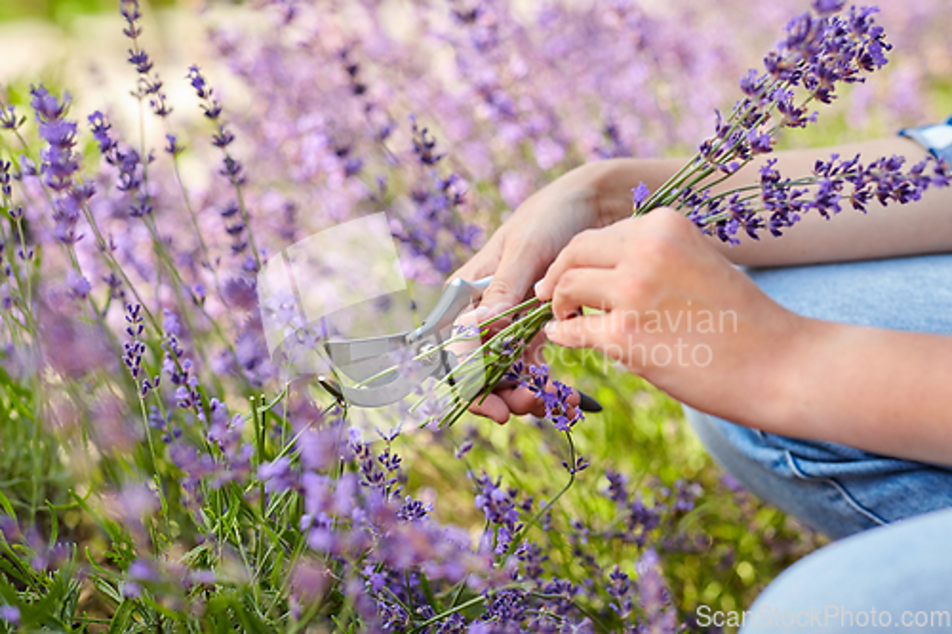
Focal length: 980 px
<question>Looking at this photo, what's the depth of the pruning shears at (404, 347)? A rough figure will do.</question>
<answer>Its depth is about 60 cm.</answer>
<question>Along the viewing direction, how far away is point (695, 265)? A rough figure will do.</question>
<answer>Approximately 50 cm.</answer>
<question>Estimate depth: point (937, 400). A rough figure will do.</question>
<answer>Approximately 52 cm.</answer>
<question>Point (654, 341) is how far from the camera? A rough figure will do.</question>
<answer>The camera is 52 cm from point (654, 341).</answer>
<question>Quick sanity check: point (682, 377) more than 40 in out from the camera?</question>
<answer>no</answer>
